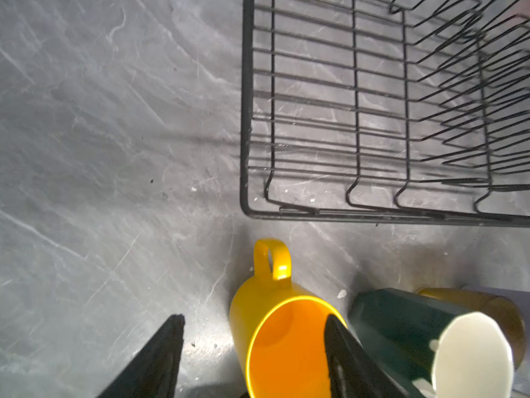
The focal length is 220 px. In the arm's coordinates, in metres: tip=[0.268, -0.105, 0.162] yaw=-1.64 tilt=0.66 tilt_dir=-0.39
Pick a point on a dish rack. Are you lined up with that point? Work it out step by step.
Dish rack: at (412, 114)
Where the gripper would land if it went straight down: (218, 274)
Offset right in the picture: about 0.273 m
Offset up in the picture: about 0.199 m
Picture right, in the arm's axes = (cos(yaw), sin(yaw)) = (cos(-1.64), sin(-1.64)) = (-0.069, -0.998)
Picture up, in the arm's axes = (-sin(yaw), cos(yaw)) = (0.998, -0.069)
Move = offset right * picture right + offset up * picture up = 0.273 * (-0.069, -0.998) + 0.199 * (0.998, -0.069) = (0.180, -0.286) m
New position = tip + move = (0.268, -0.105) + (0.180, -0.286) = (0.448, -0.391) m
Distance to move = sqrt(0.180^2 + (-0.286)^2) = 0.338 m
Lined up (within 0.02 m)? 0.338 >= 0.02, so no
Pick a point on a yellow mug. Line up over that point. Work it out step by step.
Yellow mug: at (261, 305)
Where the gripper would land if it went straight down: (218, 274)
Offset right in the picture: about 0.026 m
Offset up in the picture: about -0.011 m
Picture right, in the arm's axes = (cos(yaw), sin(yaw)) = (cos(-1.64), sin(-1.64)) = (-0.069, -0.998)
Picture up, in the arm's axes = (-sin(yaw), cos(yaw)) = (0.998, -0.069)
Move = offset right * picture right + offset up * picture up = 0.026 * (-0.069, -0.998) + (-0.011) * (0.998, -0.069) = (-0.013, -0.025) m
New position = tip + move = (0.268, -0.105) + (-0.013, -0.025) = (0.255, -0.130) m
Distance to move = sqrt((-0.013)^2 + (-0.025)^2) = 0.028 m
Lined up before the move (within 0.02 m)? 0.028 >= 0.02, so no
